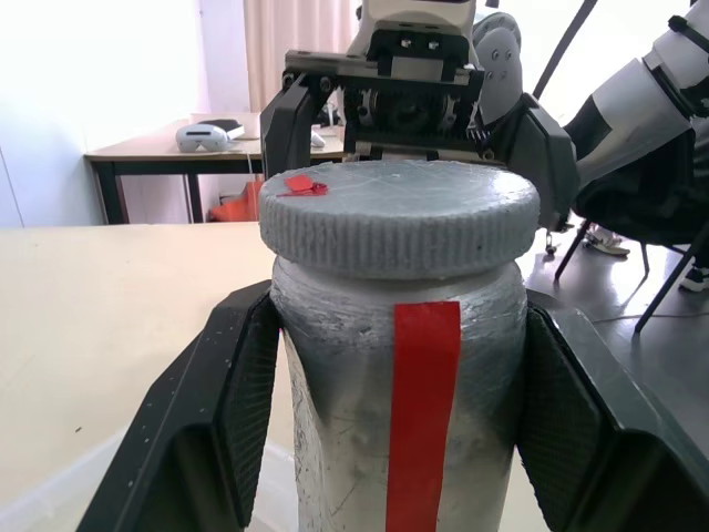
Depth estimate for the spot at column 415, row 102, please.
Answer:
approximately 184 millimetres
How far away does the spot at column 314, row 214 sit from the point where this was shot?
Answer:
approximately 66 millimetres
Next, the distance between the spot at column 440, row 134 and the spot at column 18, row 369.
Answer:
approximately 397 millimetres
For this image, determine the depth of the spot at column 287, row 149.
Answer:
approximately 148 millimetres
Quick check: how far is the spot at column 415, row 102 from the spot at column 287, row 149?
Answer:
approximately 66 millimetres
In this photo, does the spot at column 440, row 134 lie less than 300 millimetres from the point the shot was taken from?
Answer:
yes
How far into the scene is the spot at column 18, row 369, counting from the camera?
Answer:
approximately 365 millimetres
